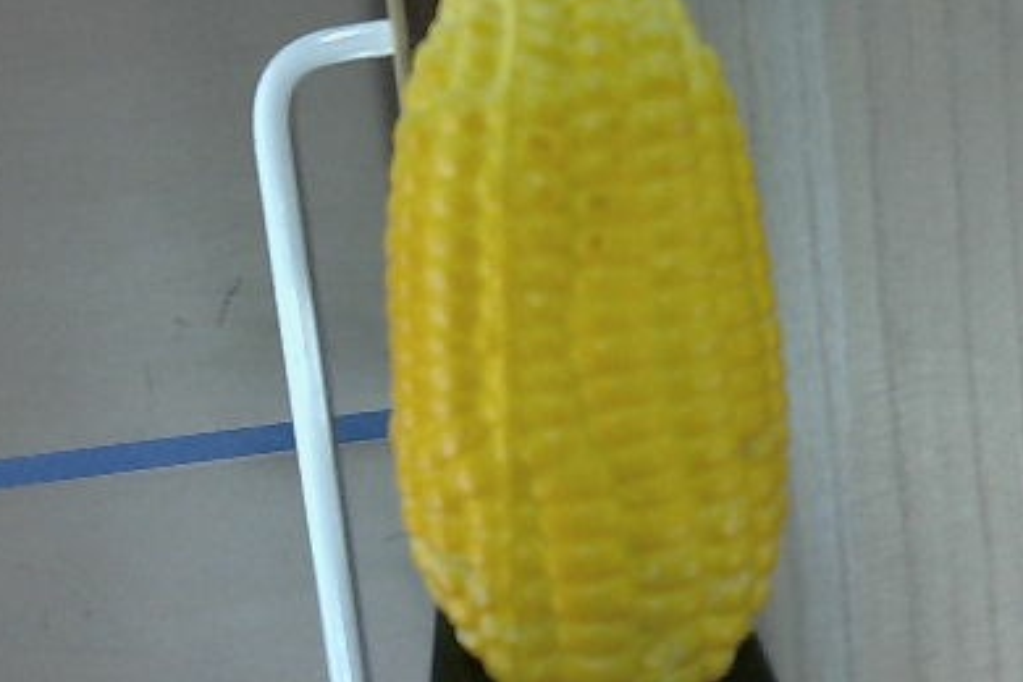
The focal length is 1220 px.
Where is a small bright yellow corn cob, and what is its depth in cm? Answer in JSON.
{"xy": [586, 373], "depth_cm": 12.5}
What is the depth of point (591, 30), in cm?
12.7
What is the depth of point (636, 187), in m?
0.13
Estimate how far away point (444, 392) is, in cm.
12.8
